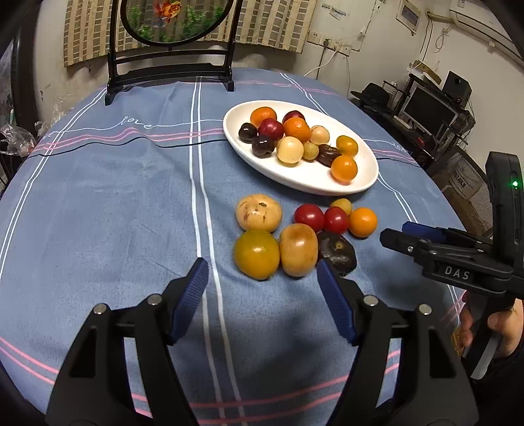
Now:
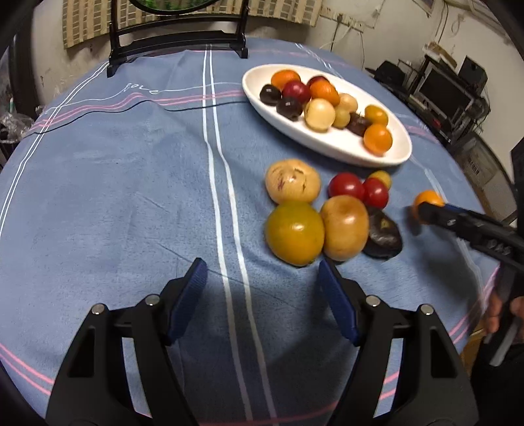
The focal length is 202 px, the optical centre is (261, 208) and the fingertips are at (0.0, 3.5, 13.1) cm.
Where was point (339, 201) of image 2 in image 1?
[292, 228]
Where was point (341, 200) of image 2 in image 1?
[293, 228]
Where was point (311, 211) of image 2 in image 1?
[269, 237]
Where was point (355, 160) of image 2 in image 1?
[318, 191]
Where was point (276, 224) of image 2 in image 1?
[241, 248]
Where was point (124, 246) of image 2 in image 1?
[125, 262]
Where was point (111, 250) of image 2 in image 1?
[114, 265]
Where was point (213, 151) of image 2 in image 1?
[196, 186]
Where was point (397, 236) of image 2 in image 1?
[350, 255]
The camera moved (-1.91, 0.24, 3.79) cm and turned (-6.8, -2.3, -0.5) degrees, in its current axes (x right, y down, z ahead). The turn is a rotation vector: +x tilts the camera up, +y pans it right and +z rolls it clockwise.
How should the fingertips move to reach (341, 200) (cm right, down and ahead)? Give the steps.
In image 1: (293, 228)
Lens distortion: too large to triangulate
Depth by eye ≈ 12.3 cm
Right of the camera ≈ 5.1 cm
Down from the camera ≈ -0.5 cm
Offset = (right, down, depth) − fingertips = (5.1, -0.5, 12.3) − (0.0, 3.5, 13.1) = (5.1, -4.0, -0.8) cm
Between the fingers? no
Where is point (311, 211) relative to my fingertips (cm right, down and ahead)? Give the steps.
In image 1: (269, 237)
Lens distortion: small
Without the rotation = (269, 237) rotated by (6.8, 2.3, 0.5) degrees = (277, 213)
Disparity in x = 277 − 311 = -34 px
Pixels from centre = 277 − 261 = 16 px
Depth = (focal length × move right − pixels from centre × move ahead) ÷ disparity = (202 × (-1.91) − 16 × 3.79) ÷ (-34) = (-385.82 − 60.64) ÷ (-34) = -446.46 ÷ (-34) = 13.1 cm
Right of the camera = (x − centre x) × depth ÷ focal length = (311 − 261) × 13.1 ÷ 202 = 3.2 cm
Down from the camera = (y − centre y) × depth ÷ focal length = (211 − 208) × 13.1 ÷ 202 = 0.2 cm
Offset = (right, down, depth) − fingertips = (3.2, 0.2, 13.1) − (0.0, 3.5, 13.1) = (3.2, -3.3, 0.0) cm
Between the fingers? no
